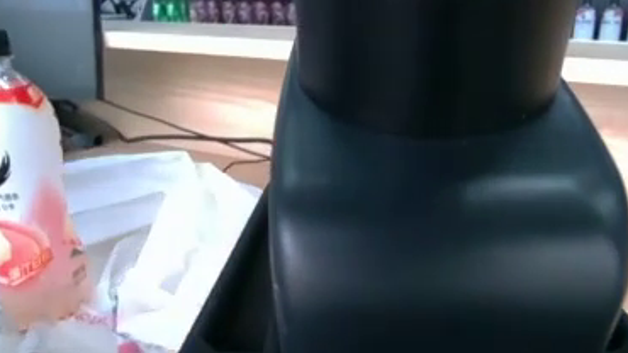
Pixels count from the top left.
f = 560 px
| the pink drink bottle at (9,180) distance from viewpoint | 35.0 cm |
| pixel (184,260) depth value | 37.2 cm |
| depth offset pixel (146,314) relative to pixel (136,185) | -10.9 cm |
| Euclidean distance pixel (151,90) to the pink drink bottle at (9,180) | 41.1 cm |
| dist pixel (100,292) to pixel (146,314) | 7.0 cm |
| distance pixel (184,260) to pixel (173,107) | 40.6 cm |
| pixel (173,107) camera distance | 74.0 cm |
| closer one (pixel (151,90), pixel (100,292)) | Pixel (100,292) |
